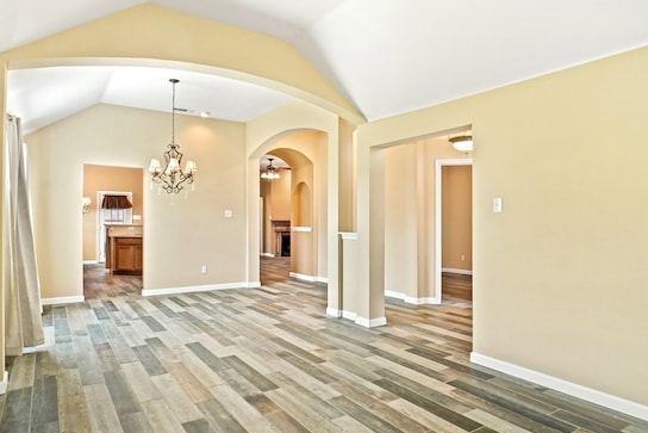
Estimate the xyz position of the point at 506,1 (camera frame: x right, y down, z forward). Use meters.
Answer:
(1.28, -1.50, 2.82)

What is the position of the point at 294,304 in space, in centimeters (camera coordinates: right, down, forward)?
(-45, 137, 635)

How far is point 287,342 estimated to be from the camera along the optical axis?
4.36 m

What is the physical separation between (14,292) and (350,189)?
4.06 metres

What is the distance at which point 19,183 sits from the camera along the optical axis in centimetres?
415

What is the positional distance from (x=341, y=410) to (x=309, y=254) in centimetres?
629

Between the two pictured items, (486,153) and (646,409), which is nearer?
(646,409)

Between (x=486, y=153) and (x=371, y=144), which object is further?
(x=371, y=144)

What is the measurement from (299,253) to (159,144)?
12.8 feet

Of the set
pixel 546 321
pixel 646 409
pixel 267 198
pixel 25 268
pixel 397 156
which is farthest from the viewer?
pixel 267 198

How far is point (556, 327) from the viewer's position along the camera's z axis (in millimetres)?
3164

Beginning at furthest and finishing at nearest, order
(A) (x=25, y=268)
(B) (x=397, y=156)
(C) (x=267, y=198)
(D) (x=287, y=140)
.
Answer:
1. (C) (x=267, y=198)
2. (D) (x=287, y=140)
3. (B) (x=397, y=156)
4. (A) (x=25, y=268)

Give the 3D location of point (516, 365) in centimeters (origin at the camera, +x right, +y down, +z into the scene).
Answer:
(162, 125, 344)

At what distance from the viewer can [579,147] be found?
3.01 meters

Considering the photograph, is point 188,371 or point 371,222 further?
point 371,222

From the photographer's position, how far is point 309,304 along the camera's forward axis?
6.35 meters

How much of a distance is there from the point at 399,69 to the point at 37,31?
297 centimetres

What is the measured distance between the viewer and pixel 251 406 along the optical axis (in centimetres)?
290

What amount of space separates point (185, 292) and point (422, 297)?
13.4 ft

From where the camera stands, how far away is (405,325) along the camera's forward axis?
5131 mm

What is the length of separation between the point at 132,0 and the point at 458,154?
5132mm

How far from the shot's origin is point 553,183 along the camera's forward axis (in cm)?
318

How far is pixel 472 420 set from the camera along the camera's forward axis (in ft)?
8.77
